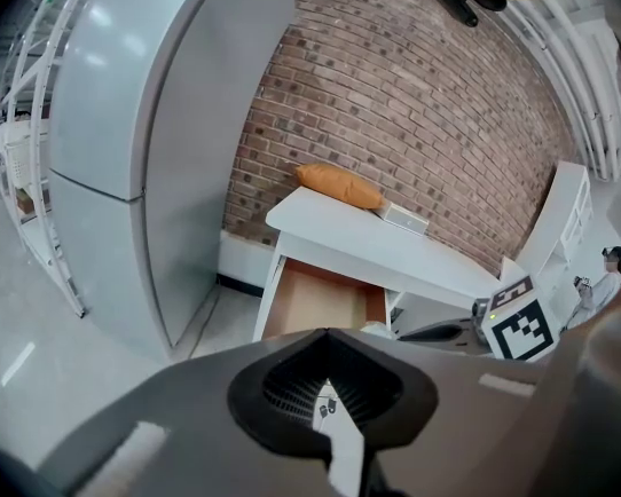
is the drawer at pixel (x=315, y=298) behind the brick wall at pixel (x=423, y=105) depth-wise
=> No
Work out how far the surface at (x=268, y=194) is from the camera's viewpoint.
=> 84.1 centimeters
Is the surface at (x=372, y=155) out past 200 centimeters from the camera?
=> No
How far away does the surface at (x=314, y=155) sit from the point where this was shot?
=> 74.9 centimeters
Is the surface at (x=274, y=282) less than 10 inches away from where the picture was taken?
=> No
